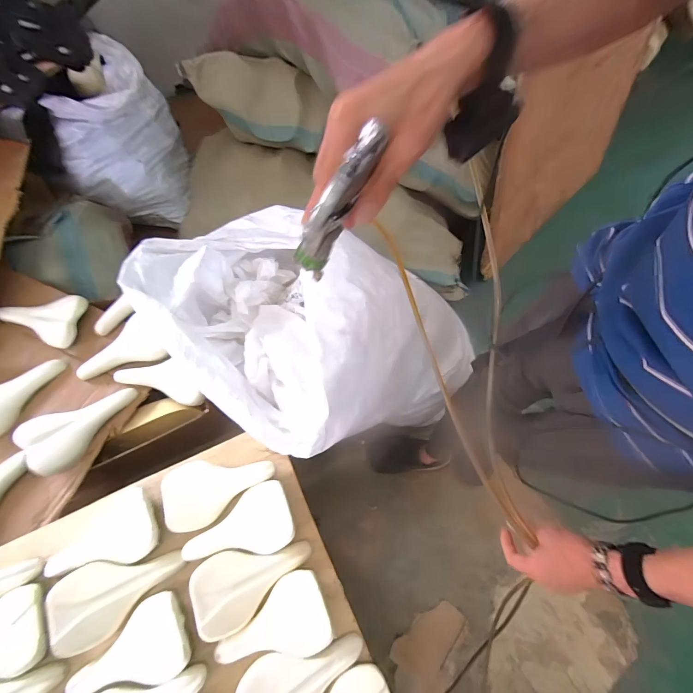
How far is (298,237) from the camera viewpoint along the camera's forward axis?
84.0 cm

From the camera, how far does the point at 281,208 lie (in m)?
0.82

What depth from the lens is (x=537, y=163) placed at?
1.34 metres

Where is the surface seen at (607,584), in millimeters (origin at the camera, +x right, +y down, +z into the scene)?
(314, 286, 396)

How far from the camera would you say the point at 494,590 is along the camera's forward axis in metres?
1.06

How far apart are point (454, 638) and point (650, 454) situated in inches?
39.07

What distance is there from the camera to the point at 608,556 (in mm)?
397

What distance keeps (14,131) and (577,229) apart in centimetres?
262.2

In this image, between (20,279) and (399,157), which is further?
(20,279)

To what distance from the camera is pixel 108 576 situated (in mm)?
625

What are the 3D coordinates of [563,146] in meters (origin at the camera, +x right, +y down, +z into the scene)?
(0.894, -0.823, 1.360)

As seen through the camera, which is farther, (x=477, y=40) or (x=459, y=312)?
(x=459, y=312)

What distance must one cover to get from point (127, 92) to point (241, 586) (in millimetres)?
1529

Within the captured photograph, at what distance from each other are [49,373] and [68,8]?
4.467 ft

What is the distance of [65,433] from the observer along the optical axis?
31.94 inches

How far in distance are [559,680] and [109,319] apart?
1733 millimetres

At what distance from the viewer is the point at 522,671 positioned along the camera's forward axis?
3.266 ft

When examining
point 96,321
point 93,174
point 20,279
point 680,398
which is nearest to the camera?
point 680,398

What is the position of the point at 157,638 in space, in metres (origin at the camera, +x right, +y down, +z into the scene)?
(-0.345, 0.531, 0.600)

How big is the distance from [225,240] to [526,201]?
1336mm

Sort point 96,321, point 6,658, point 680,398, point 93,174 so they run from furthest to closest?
point 93,174 → point 96,321 → point 6,658 → point 680,398

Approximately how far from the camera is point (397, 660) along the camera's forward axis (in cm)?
97.0
